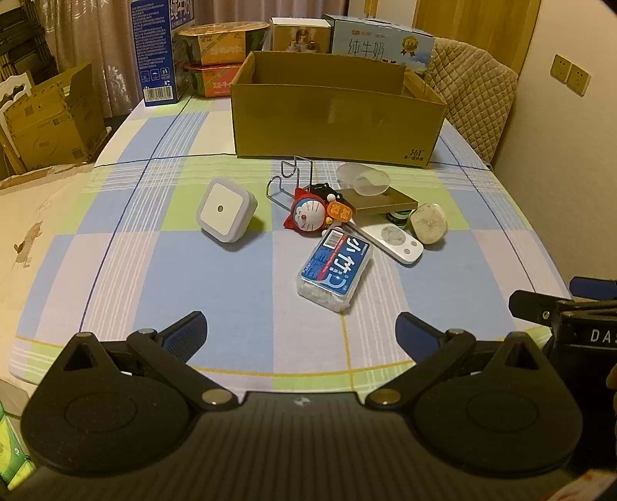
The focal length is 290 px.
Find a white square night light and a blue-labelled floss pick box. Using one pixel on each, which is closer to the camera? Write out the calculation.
White square night light: at (227, 211), depth ≈ 31.4 cm
Blue-labelled floss pick box: at (336, 268), depth ≈ 28.3 cm
Depths: 28.3 < 31.4
Closer to the camera: blue-labelled floss pick box
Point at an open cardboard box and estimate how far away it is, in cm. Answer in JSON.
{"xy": [335, 123], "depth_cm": 40.2}
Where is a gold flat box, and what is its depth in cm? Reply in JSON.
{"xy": [380, 202], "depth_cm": 34.4}
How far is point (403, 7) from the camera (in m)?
0.638
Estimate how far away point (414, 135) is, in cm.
41.5
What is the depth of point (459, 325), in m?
0.279
